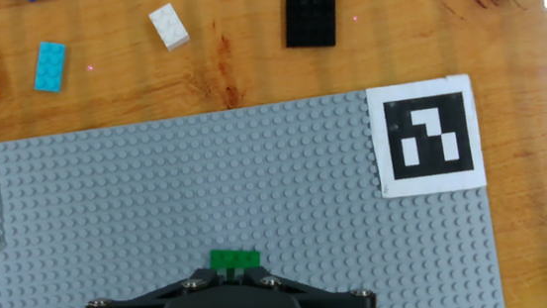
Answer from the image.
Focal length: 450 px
<question>To tow the grey baseplate over to the green block at (227,258), which way should the robot drag it, right or left?</question>
<answer>Right.</answer>
<question>After releasing the grey baseplate, which way in the camera image should the wrist move to get to the green block at (227,258), left or right?</question>
<answer>Right.</answer>
<question>If I flick the blue brick at (50,59) sideways toward whichever left-or-right border of the image is closest, does it go left or right?</question>
<answer>Left.</answer>
